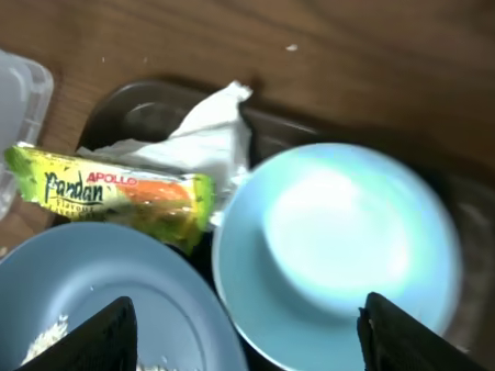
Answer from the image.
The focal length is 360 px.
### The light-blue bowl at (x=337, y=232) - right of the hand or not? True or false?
True.

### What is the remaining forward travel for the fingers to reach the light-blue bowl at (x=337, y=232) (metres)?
0.124

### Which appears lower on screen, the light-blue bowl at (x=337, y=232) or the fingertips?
The fingertips.

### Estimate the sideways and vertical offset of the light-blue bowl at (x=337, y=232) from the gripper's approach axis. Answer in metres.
right 0.059, down 0.043

